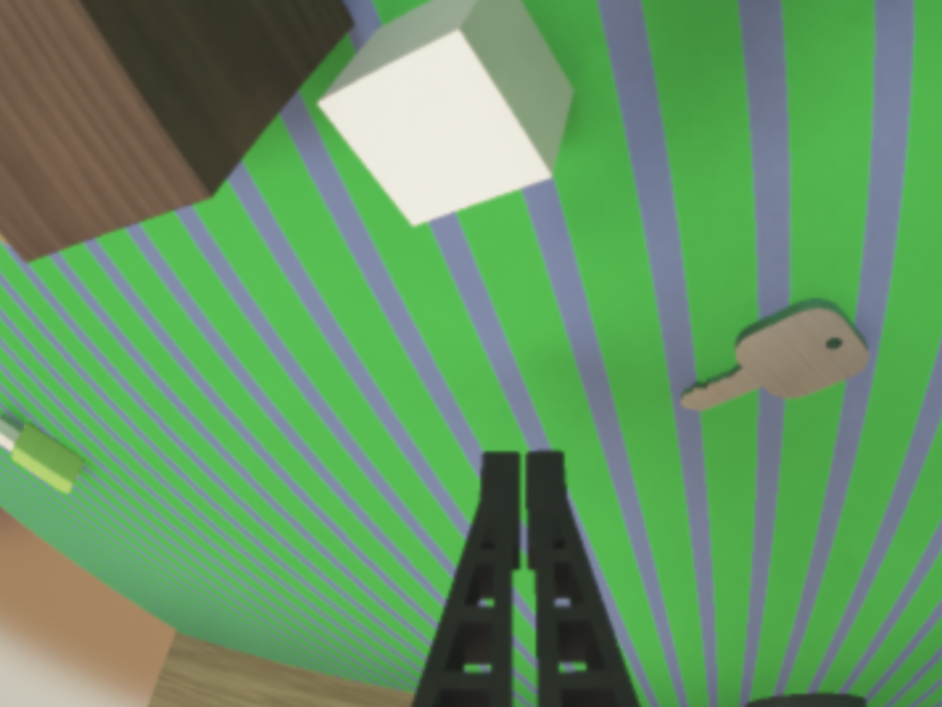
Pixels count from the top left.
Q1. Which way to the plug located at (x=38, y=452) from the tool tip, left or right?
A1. left

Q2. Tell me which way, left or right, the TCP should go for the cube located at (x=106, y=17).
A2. left

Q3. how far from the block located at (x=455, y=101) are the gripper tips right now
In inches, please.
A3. 2.7 inches

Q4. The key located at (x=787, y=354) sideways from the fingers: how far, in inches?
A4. right: 2.3 inches

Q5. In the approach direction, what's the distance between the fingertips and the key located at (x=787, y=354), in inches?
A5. 1.1 inches

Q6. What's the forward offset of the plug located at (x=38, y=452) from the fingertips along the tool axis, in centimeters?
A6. 11.6 centimeters

